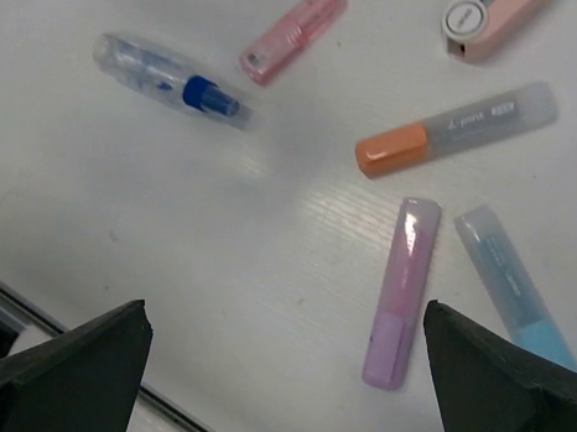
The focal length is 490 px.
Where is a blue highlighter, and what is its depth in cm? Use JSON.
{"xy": [520, 306], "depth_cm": 26.8}
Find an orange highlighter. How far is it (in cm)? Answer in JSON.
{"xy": [514, 113], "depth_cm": 28.1}
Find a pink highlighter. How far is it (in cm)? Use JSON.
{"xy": [311, 17], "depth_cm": 33.4}
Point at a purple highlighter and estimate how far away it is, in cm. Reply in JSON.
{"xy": [407, 263], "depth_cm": 29.1}
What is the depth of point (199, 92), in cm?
34.0
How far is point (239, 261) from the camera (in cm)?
34.2
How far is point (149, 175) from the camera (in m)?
0.375
